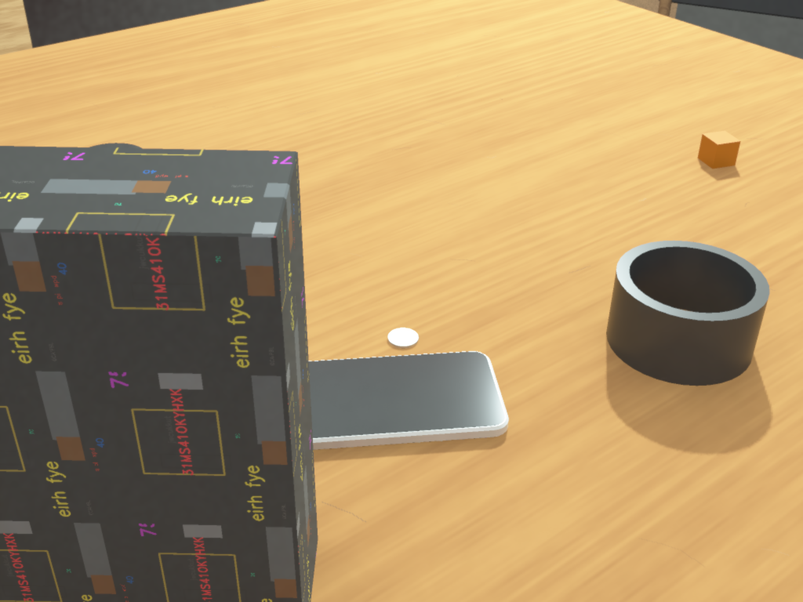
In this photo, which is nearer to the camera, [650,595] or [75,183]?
[75,183]

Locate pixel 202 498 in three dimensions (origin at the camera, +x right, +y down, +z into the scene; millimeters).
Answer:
(-77, 77, 373)

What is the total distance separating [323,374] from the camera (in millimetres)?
573

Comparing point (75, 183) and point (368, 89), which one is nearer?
point (75, 183)

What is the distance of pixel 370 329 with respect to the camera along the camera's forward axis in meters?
0.626

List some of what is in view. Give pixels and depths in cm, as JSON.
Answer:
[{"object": "phone", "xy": [405, 400], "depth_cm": 55.4}, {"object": "cube", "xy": [718, 149], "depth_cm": 81.9}]

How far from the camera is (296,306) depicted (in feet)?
1.200

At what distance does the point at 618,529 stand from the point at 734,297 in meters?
0.206

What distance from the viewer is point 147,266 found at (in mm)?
314

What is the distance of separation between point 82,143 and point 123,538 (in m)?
0.554

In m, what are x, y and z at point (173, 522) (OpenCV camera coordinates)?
(-0.090, 0.087, 0.380)

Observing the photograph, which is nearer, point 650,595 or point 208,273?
point 208,273

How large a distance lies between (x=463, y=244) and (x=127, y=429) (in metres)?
0.402

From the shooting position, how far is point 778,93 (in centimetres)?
97.5

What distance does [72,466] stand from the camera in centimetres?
36.4

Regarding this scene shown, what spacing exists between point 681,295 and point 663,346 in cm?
8.4

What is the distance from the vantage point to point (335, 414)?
54.3 centimetres

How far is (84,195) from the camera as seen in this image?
32.7 centimetres
